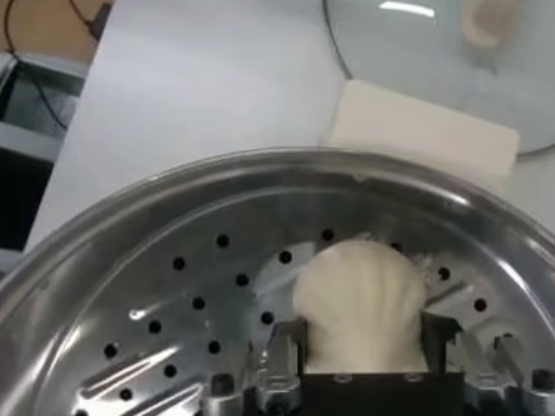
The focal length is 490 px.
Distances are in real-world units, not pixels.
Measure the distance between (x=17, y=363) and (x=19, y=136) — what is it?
2.767ft

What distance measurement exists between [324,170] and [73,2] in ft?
4.213

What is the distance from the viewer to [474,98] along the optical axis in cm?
38.5

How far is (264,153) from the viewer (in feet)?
0.610

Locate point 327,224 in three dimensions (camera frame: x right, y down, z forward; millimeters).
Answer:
(26, 8, 250)

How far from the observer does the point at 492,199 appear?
180 mm

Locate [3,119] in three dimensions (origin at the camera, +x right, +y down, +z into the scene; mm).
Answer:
(-529, -173, 1031)

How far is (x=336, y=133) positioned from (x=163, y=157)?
0.253m

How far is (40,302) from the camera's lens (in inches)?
8.53

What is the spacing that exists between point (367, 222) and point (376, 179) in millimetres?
67

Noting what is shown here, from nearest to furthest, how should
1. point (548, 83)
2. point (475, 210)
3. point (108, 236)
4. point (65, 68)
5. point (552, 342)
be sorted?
point (475, 210), point (108, 236), point (552, 342), point (548, 83), point (65, 68)

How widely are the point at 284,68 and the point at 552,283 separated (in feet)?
0.959

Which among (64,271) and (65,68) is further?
(65,68)

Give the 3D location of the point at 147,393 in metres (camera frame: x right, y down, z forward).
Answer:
(-0.064, 0.092, 0.251)

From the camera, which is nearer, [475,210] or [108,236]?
[475,210]

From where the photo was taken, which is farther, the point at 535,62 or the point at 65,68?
the point at 65,68

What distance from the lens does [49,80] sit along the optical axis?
103.2cm

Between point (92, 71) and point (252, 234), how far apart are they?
268 millimetres

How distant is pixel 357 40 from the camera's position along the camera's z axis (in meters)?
0.403

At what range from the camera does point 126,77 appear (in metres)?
0.434

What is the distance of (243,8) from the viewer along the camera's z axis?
0.427 metres

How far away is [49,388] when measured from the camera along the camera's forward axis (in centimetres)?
25.2

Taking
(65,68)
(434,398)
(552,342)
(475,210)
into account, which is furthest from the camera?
(65,68)
